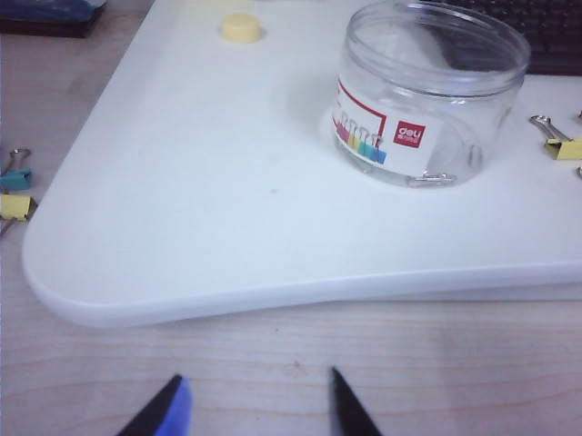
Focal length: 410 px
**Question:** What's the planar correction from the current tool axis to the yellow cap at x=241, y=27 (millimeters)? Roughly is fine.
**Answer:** 42 left and 51 up

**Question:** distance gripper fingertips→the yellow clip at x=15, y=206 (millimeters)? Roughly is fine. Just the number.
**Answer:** 257

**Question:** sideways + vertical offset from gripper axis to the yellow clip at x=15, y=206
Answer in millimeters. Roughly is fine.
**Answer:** 180 left and 47 down

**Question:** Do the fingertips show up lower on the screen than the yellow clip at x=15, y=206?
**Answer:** yes

